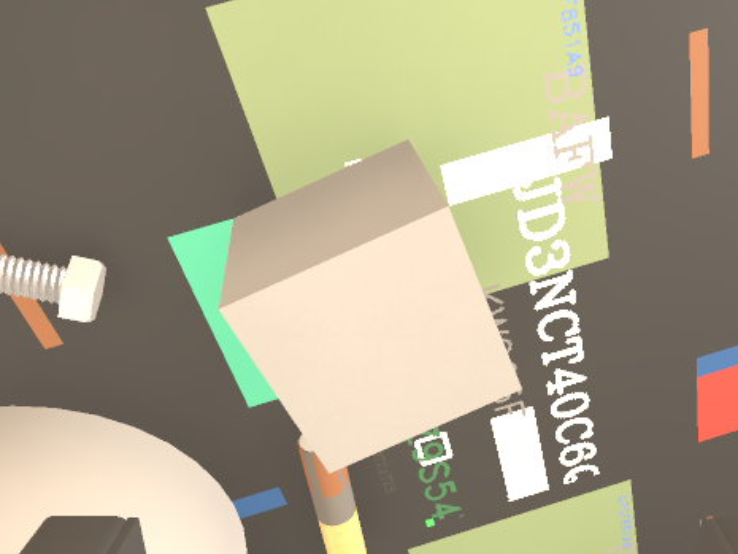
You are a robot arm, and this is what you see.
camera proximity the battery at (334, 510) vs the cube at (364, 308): cube
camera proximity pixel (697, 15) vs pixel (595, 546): pixel (697, 15)
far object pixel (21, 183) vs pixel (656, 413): pixel (656, 413)
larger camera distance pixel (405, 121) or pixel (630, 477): pixel (630, 477)
